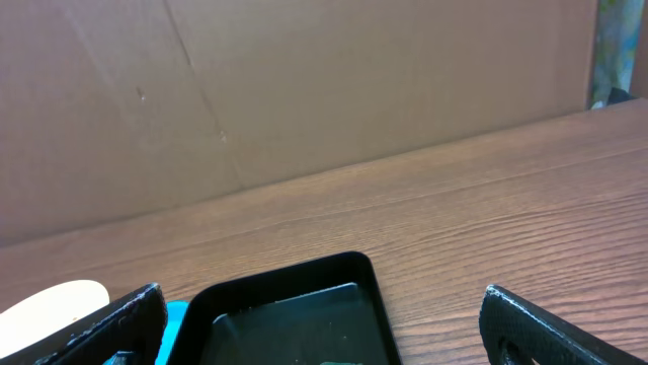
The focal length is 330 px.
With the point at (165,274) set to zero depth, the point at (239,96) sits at 10.2 centimeters.
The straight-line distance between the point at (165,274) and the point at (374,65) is 45.3 centimeters.
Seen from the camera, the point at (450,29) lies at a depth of 52.1 centimeters.
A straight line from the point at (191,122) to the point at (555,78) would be 64.0 centimeters long.
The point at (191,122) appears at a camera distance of 57.8 centimeters.
